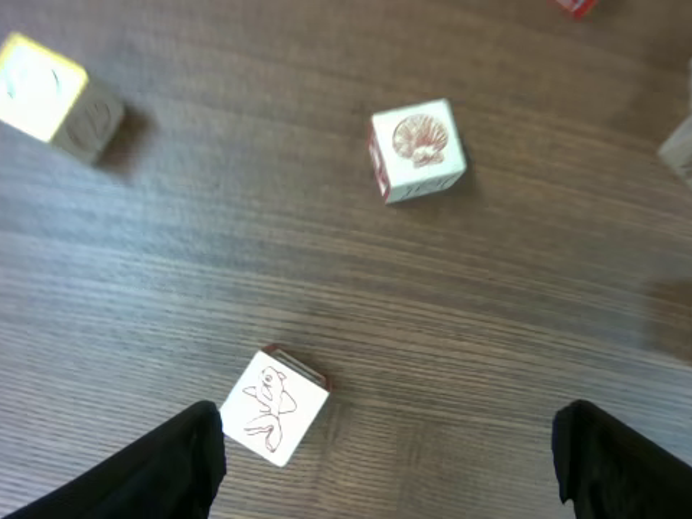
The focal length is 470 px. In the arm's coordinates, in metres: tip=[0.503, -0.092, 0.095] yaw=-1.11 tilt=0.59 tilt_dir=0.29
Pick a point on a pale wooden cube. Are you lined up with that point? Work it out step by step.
Pale wooden cube: at (36, 91)
Where the gripper would land: (366, 370)
Offset right in the image ≈ -0.123 m
Offset up in the image ≈ 0.101 m
Image right, in the arm's axes = (cos(yaw), sin(yaw)) = (cos(-1.11), sin(-1.11)) = (0.445, -0.896)
Image up, in the arm's axes = (-sin(yaw), cos(yaw)) = (0.896, 0.445)
Move = offset right × image right + offset up × image up = -0.123 × (0.445, -0.896) + 0.101 × (0.896, 0.445) = (0.036, 0.155) m
Target = tip + move = (0.503, -0.092) + (0.036, 0.155) = (0.539, 0.063) m
Length of the move = √(0.036² + 0.155²) = 0.159 m
Lined up (within 0.02 m)? 0.159 ≥ 0.02, so no
